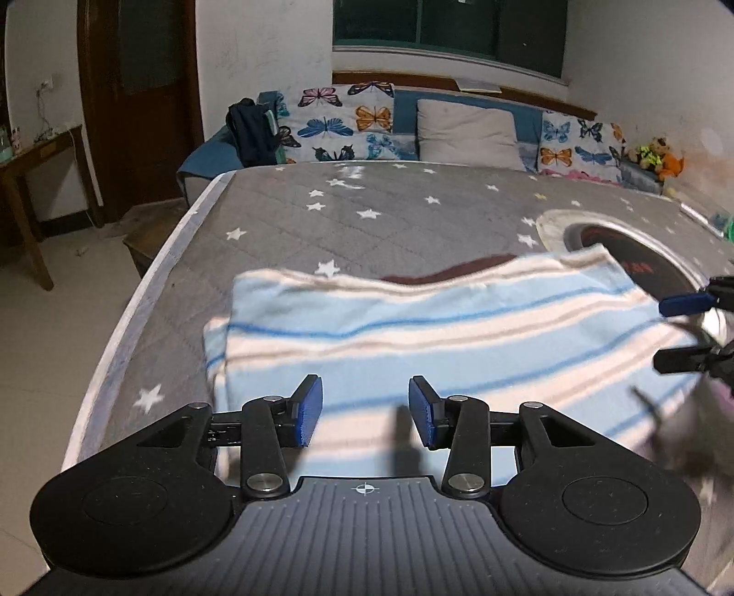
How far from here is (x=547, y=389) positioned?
20.1 centimetres

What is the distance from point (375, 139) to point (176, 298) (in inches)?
62.52

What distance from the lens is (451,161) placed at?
1.64 metres

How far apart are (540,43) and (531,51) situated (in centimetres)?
13.1

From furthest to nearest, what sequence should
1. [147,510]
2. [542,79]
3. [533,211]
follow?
[542,79]
[533,211]
[147,510]

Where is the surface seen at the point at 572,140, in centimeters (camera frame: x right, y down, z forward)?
(128.5, -100.6, 168.8)

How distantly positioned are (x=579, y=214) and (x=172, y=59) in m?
2.38

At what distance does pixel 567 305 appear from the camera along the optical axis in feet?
0.88

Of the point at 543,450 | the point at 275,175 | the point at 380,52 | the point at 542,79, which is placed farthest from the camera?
the point at 542,79

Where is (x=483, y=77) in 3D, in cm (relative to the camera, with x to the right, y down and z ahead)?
(90.5, -173.9, 212.8)

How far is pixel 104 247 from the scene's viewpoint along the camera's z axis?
163.8cm

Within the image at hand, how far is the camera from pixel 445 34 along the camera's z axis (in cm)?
204.3

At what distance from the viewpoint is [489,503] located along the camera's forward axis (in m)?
0.06

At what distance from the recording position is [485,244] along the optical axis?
356 millimetres

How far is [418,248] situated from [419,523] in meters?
0.31

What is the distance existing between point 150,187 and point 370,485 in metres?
2.67

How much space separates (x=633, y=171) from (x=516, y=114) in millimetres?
868

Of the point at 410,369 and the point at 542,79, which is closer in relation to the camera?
the point at 410,369

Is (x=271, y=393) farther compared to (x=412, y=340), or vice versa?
(x=412, y=340)

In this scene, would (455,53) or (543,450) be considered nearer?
(543,450)

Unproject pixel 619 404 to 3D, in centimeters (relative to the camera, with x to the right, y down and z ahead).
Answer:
(17.9, 7.2, 18.6)

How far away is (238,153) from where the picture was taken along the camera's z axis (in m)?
1.19

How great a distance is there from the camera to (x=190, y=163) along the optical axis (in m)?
1.10
